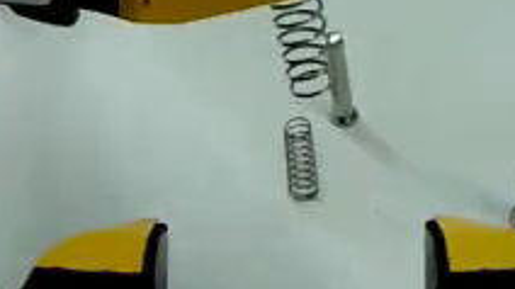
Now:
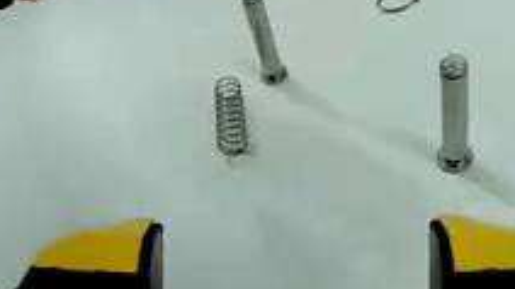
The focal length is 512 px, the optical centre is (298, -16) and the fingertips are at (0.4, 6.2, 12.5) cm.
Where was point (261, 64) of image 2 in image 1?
[332, 104]
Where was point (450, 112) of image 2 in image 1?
out of view
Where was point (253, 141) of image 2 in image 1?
[322, 187]
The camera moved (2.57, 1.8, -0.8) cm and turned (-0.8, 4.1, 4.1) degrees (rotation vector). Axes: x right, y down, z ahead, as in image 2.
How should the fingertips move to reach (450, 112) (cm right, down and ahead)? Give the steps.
Same point in image 1: out of view, so can't triangulate
Estimated depth ≈ 20.0 cm
Right of the camera ≈ 6.3 cm
Down from the camera ≈ 5.3 cm
Offset = (right, down, depth) − fingertips = (6.3, 5.3, 20.0) − (0.4, 6.2, 12.5) = (5.9, -0.9, 7.5) cm
Would closing now pinch that exact spot? no
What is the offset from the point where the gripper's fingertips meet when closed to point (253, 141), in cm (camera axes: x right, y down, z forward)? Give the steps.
Same point in image 1: (322, 187)
Lens distortion: too large to triangulate
Estimated depth ≈ 26.1 cm
Right of the camera ≈ -2.4 cm
Down from the camera ≈ 8.3 cm
Offset = (right, down, depth) − fingertips = (-2.4, 8.3, 26.1) − (0.4, 6.2, 12.5) = (-2.8, 2.1, 13.6) cm
Would closing now pinch that exact spot? no
